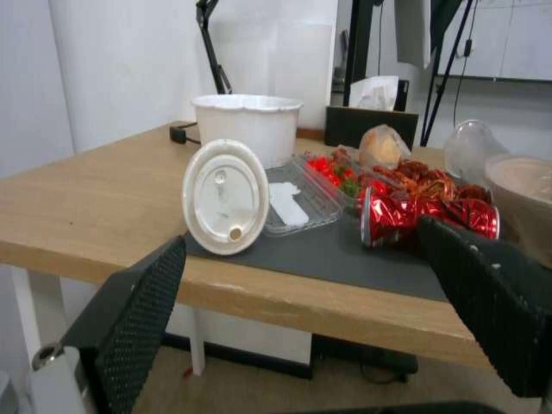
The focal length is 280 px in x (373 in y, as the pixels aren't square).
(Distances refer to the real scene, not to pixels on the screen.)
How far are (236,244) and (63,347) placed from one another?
203mm

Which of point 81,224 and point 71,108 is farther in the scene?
point 71,108

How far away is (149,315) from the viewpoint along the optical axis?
0.09 metres

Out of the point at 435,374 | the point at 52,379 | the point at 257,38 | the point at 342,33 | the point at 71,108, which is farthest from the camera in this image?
the point at 342,33

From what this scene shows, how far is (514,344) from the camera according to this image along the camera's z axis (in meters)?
0.07

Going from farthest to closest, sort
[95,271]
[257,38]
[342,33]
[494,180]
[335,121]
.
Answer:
[342,33] > [257,38] > [335,121] > [494,180] > [95,271]

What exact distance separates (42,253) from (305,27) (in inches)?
25.90

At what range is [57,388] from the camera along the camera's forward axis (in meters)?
0.06

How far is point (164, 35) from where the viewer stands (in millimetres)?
821

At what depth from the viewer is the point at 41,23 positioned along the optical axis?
2.626 feet

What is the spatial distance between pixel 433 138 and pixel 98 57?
9.151 ft

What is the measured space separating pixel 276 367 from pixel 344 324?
948mm

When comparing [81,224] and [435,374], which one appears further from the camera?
[435,374]

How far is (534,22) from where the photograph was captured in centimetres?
209.1

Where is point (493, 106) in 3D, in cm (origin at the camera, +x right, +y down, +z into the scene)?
(197.8, -75.6, 257.5)

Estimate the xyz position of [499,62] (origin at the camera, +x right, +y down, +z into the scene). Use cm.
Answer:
(174.3, -90.8, 220.3)

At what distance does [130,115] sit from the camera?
908mm

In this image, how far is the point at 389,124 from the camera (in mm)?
684

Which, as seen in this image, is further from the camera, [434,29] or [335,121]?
[434,29]

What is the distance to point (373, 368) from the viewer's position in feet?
3.78

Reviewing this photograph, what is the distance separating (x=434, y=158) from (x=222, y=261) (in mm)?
613

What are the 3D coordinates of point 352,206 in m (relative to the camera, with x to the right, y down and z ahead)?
(0.088, -0.007, 0.334)

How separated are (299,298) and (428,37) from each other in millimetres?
1202
